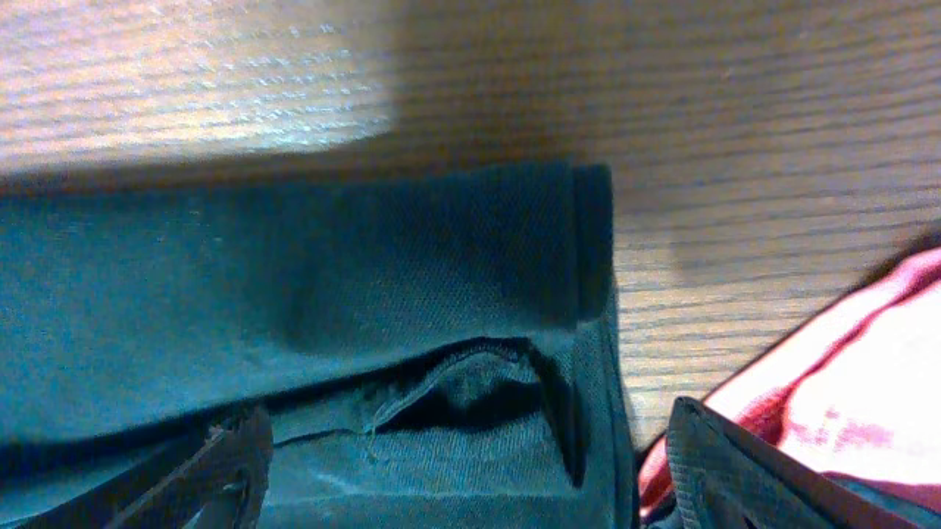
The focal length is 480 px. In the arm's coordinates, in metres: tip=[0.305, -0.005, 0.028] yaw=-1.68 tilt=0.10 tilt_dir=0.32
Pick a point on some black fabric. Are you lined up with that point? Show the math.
Black fabric: pixel (390, 307)
Going straight down, the gripper lands at: (471, 360)
Error right in the image ≈ -0.019 m
Error up in the image ≈ 0.017 m
Image right, in the arm's axes = (cos(yaw), sin(yaw)) = (cos(-1.68), sin(-1.68)) = (-0.109, -0.994)
Image up, in the arm's axes = (-sin(yaw), cos(yaw)) = (0.994, -0.109)
Move = error right * image right + error up * image up = -0.019 * (-0.109, -0.994) + 0.017 * (0.994, -0.109) = (0.019, 0.017) m
Target = tip + move = (0.305, -0.005) + (0.019, 0.017) = (0.324, 0.012) m
Length of the move = sqrt(0.019^2 + 0.017^2) = 0.025 m
Lined up (within 0.02 m)? 0.025 >= 0.02, so no
